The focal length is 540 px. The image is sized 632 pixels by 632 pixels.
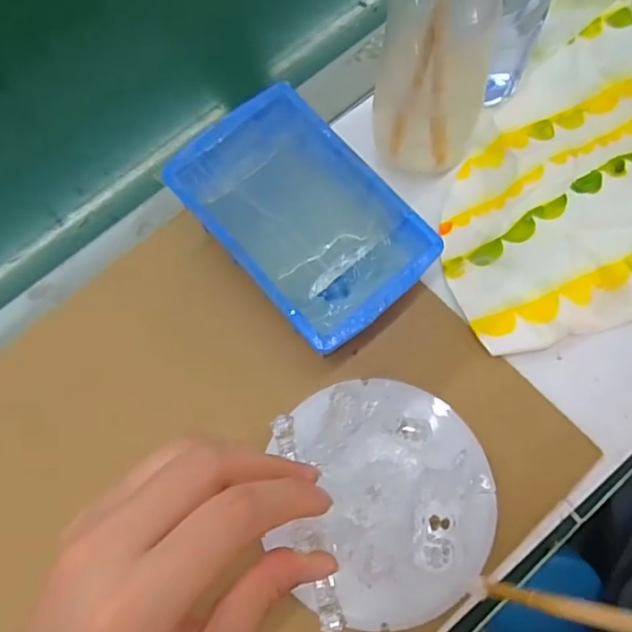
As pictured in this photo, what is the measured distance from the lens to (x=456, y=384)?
0.325m

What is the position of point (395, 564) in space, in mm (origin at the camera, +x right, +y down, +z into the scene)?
(42, 132, 285)

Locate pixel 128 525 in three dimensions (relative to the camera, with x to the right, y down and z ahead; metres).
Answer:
(-0.055, 0.061, 0.156)

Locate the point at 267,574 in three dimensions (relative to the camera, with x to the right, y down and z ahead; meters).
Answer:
(-0.017, 0.088, 0.183)

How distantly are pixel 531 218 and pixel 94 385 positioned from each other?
31.7 cm

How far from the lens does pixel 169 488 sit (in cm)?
16.4

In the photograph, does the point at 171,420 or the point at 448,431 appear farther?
the point at 171,420

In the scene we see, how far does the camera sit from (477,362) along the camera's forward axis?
0.329m

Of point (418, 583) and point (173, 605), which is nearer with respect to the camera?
point (173, 605)

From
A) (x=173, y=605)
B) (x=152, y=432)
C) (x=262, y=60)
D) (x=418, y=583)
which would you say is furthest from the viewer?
(x=262, y=60)

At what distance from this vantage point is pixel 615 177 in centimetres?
34.6

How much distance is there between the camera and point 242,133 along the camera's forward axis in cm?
32.0

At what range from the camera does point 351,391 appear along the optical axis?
0.320 metres

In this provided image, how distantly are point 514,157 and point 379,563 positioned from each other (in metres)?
0.267

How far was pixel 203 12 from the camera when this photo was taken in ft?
3.539

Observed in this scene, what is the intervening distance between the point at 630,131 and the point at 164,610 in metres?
0.401

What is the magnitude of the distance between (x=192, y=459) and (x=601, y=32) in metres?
0.419

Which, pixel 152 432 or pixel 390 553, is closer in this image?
pixel 390 553

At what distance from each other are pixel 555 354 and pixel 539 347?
0.014 meters

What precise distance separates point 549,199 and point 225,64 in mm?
1014

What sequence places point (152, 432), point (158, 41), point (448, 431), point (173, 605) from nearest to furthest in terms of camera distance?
point (173, 605), point (448, 431), point (152, 432), point (158, 41)

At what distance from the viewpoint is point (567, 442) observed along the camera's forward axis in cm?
31.6

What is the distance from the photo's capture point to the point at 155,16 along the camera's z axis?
1.030 m
